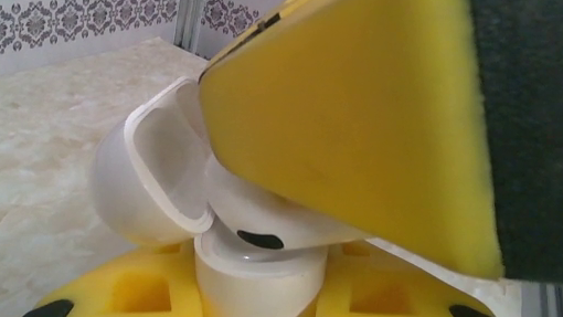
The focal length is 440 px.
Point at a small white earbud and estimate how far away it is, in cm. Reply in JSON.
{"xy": [262, 236], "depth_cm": 6.5}
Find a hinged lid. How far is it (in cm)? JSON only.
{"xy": [148, 172], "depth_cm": 6.0}
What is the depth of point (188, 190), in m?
0.070
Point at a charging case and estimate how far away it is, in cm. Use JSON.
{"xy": [247, 282], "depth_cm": 6.0}
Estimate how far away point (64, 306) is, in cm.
6.1
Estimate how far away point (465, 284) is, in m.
0.450
